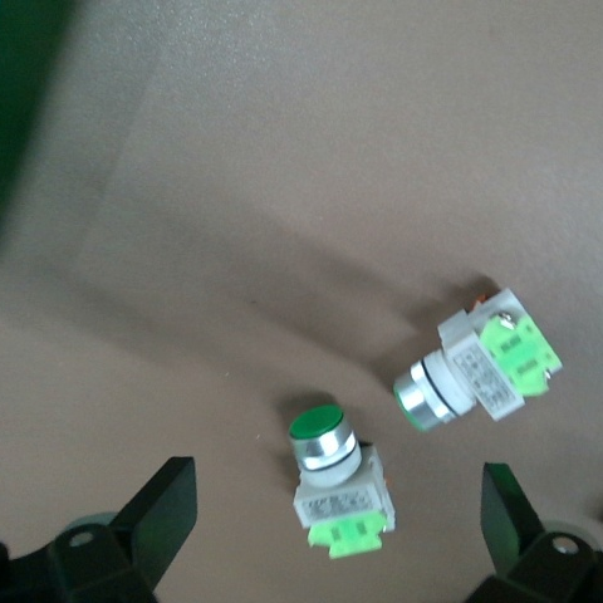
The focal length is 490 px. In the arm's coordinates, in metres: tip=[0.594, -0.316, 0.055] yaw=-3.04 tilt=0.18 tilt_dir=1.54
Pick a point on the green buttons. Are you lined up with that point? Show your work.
Green buttons: at (336, 484)
Where the gripper would land: (349, 419)
Offset right in the image ≈ -0.007 m
Offset up in the image ≈ -0.026 m
Image right, in the arm's axes = (cos(yaw), sin(yaw)) = (cos(-3.04), sin(-3.04)) = (-0.995, -0.101)
Image up, in the arm's axes = (-sin(yaw), cos(yaw)) = (0.101, -0.995)
Move = offset right × image right + offset up × image up = -0.007 × (-0.995, -0.101) + (-0.026) × (0.101, -0.995) = (0.004, 0.027) m
New position = tip + move = (0.594, -0.316) + (0.004, 0.027) = (0.598, -0.289) m
Distance to move = √(0.004² + 0.027²) = 0.027 m
Lined up (within 0.02 m)? 0.027 ≥ 0.02, so no
